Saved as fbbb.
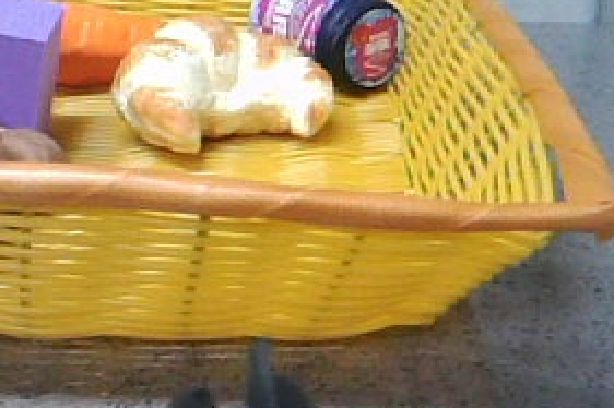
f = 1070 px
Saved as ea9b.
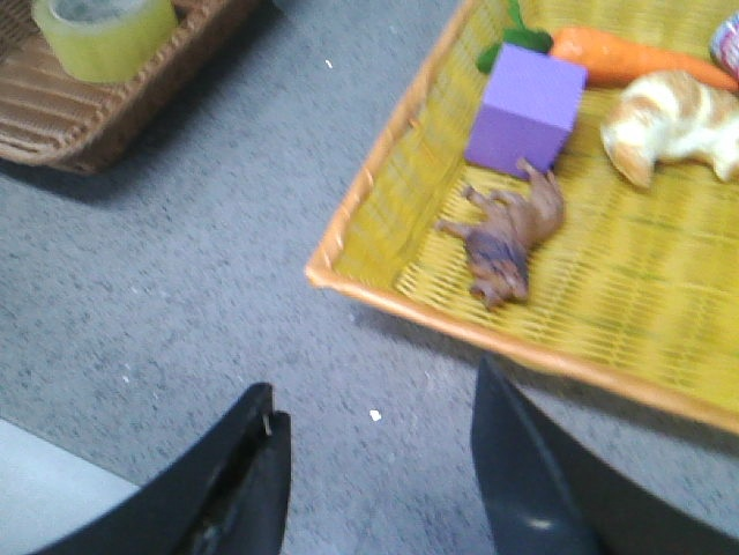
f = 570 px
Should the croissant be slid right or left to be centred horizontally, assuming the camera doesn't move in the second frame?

left

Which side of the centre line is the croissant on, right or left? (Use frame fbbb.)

left

